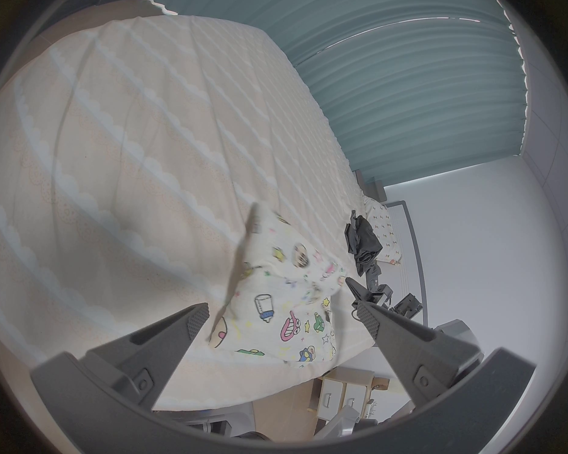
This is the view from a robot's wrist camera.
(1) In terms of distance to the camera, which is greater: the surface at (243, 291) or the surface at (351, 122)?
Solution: The surface at (351, 122).
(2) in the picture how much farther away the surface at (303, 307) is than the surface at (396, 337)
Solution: 19.1 cm.
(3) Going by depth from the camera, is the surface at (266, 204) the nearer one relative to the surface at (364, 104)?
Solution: Yes.
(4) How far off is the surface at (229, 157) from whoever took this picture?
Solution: 23.3 cm.
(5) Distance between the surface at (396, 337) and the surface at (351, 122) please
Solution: 168.0 cm.
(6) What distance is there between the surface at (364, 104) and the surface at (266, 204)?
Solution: 149.0 cm.
